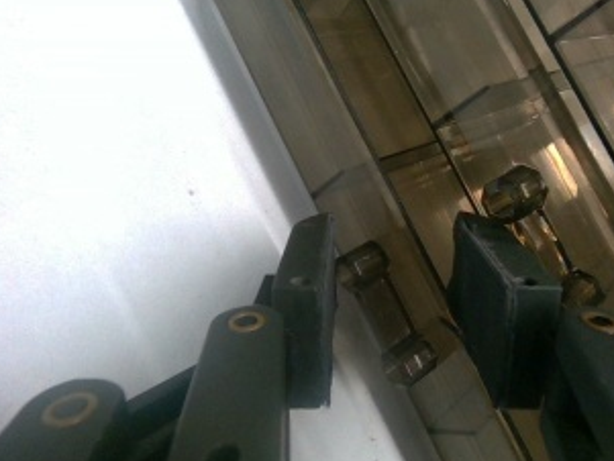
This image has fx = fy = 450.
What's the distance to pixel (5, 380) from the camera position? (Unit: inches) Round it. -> 3 inches.
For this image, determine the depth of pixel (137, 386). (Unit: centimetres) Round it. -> 10 centimetres.
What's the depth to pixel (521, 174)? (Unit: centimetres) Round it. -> 9 centimetres.
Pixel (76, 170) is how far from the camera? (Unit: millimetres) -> 105 millimetres.
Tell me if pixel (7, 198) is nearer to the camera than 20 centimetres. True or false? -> True.
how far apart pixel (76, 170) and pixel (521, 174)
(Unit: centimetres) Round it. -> 10 centimetres.
